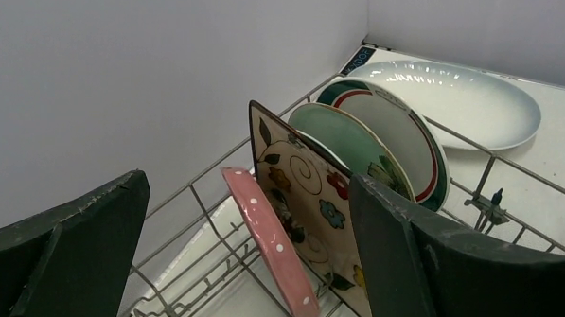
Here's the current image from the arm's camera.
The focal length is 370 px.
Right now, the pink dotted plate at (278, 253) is 7.3 in from the gripper tips.
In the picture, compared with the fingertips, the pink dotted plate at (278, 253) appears lower.
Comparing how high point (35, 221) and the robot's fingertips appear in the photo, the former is lower.
